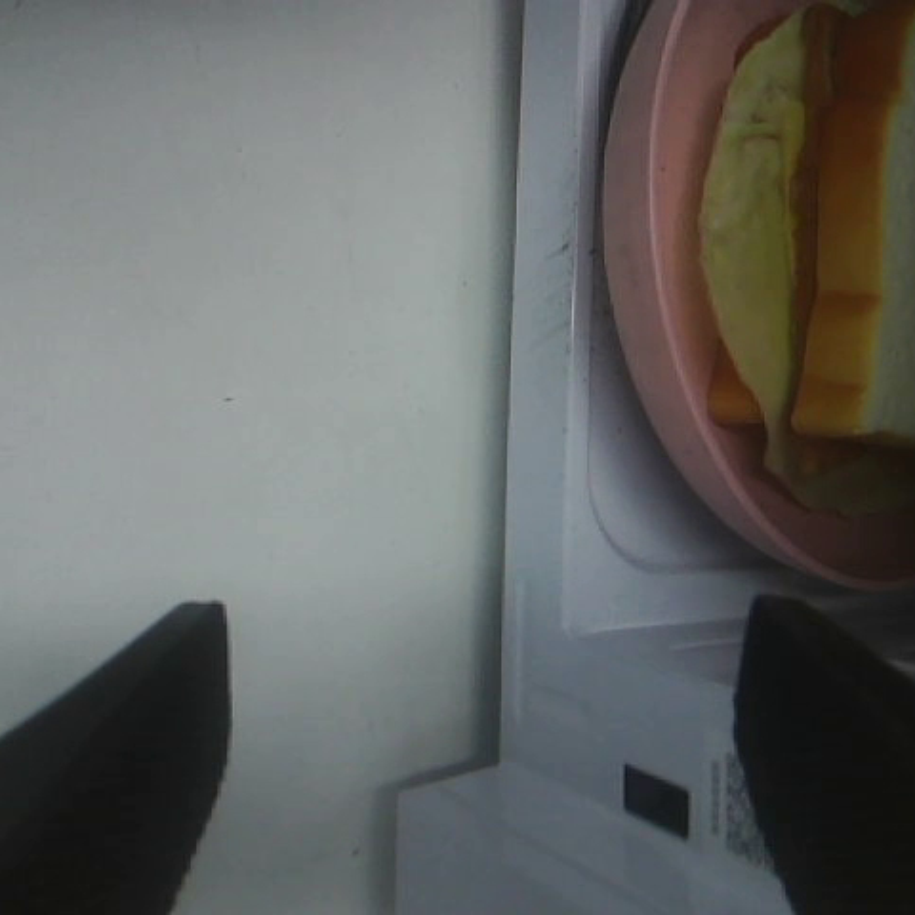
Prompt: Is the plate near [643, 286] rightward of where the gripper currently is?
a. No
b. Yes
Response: b

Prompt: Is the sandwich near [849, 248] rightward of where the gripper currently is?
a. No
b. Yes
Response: b

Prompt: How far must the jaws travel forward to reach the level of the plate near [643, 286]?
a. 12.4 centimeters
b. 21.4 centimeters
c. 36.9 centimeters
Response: a

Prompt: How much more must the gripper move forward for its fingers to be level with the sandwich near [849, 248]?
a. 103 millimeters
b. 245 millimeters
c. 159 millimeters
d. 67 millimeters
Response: c

